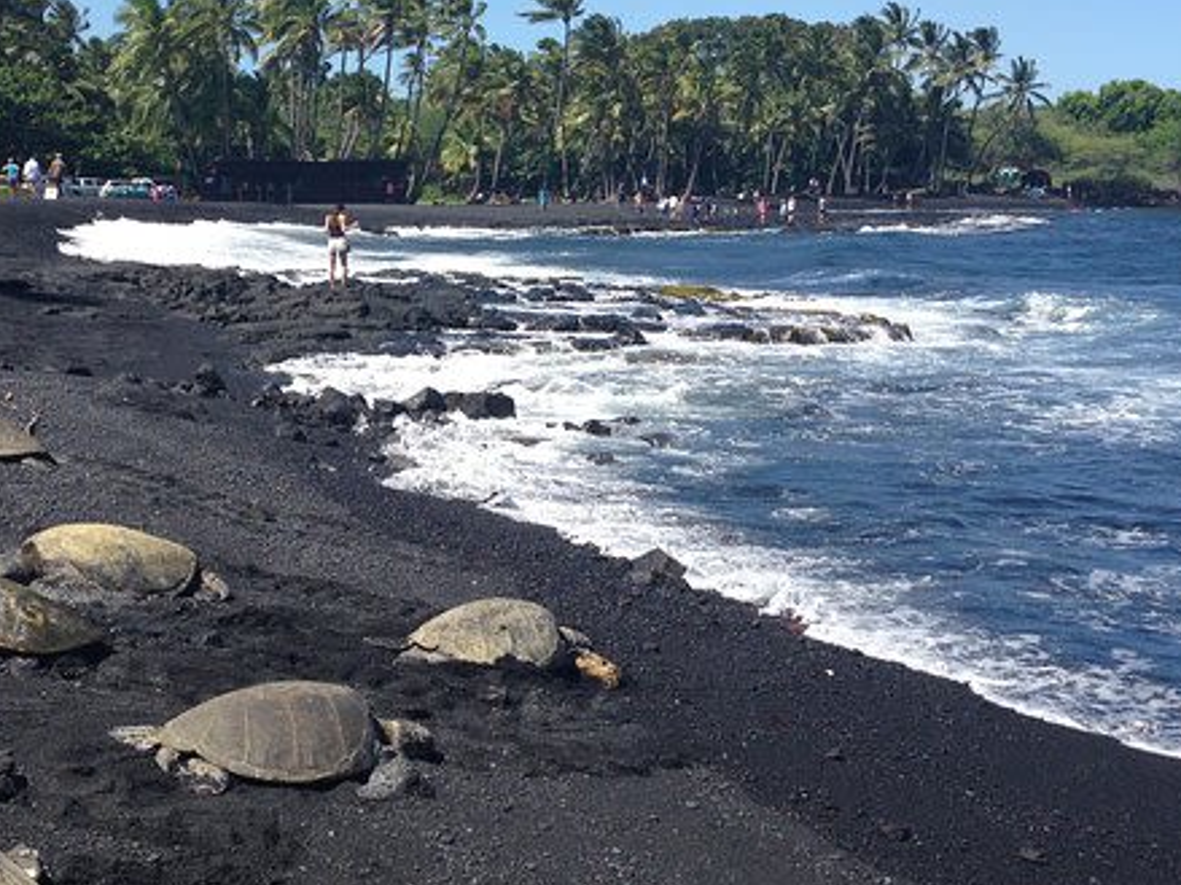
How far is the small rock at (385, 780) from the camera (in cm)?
629.3
